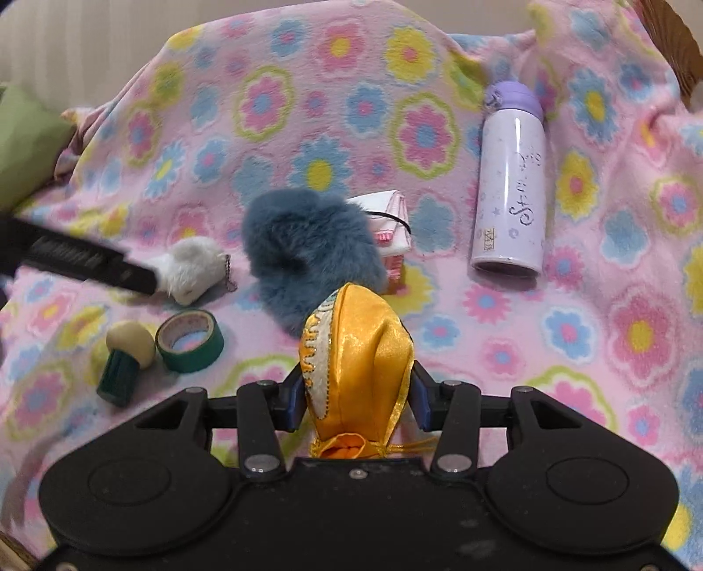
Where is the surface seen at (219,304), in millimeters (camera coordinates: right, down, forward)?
(-115, 11, 251)

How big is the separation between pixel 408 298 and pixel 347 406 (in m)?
0.161

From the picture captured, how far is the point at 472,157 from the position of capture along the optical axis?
288 mm

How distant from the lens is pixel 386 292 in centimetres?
25.9

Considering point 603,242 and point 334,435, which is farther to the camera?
point 603,242

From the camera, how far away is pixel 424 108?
27.3cm

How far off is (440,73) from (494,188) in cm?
13.1

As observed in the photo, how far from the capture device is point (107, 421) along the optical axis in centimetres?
14.9

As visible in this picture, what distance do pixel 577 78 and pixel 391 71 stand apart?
0.595ft

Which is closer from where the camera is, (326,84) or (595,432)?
(595,432)

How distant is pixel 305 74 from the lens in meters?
0.273

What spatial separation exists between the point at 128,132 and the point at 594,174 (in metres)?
0.525

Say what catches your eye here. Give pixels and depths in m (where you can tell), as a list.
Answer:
- yellow satin pouch (356,365): 0.102 m
- lavender bottle (512,180): 0.246 m
- green cushion (27,141)

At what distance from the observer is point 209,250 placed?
23.8 centimetres

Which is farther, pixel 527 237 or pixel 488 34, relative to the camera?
pixel 488 34

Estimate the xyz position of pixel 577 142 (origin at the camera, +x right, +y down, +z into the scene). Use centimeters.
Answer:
(20.1, -13.7, 23.2)

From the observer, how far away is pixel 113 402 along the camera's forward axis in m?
0.157

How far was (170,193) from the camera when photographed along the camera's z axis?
304mm
